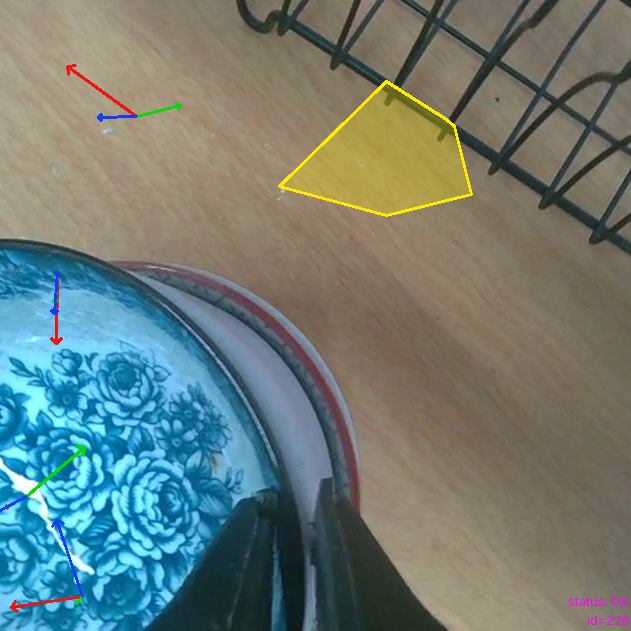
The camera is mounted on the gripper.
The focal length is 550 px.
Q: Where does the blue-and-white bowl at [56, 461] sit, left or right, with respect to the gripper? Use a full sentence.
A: Relative to my fingers, the blue-and-white bowl at [56, 461] is on my left.
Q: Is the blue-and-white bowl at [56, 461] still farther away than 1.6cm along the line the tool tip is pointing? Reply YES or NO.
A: YES
